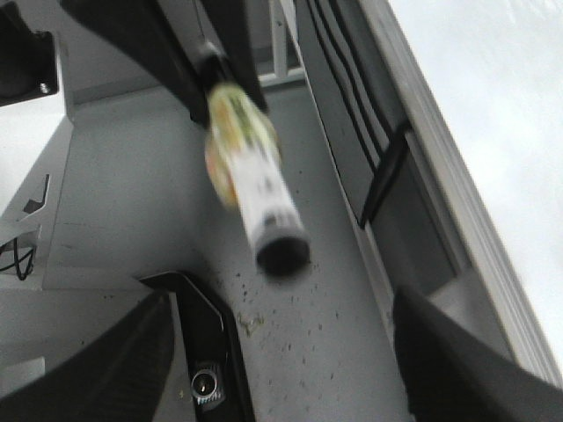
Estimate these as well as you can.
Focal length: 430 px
**Question:** Checking: how far is the spot at (135, 163) from my camera right now, in inches? Return JSON.
**Answer:** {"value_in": 49.6}

**Question:** Which is closest to the camera between the spot at (534, 272) and the spot at (84, 19)? Return JSON.
**Answer:** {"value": "spot at (84, 19)"}

**Question:** Tell me how far into the scene the spot at (289, 170) sits, measured from the camera. (Unit: inches) Return JSON.
**Answer:** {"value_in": 48.5}

**Question:** From where this photo was taken, how far away is the spot at (10, 108), in inches? Return JSON.
**Answer:** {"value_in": 17.5}

**Question:** camera to the spot at (355, 326) longer than camera to the spot at (77, 332)? Return JSON.
**Answer:** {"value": true}

**Question:** Report the point-to-point distance between the spot at (534, 272) and the spot at (355, 326). (Unit: inches) Return JSON.
**Answer:** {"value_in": 33.5}

**Question:** Estimate, in the real 3D scene, the distance from the spot at (77, 332) to the spot at (289, 170). (Unit: inches) Return JSON.
**Answer:** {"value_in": 29.9}

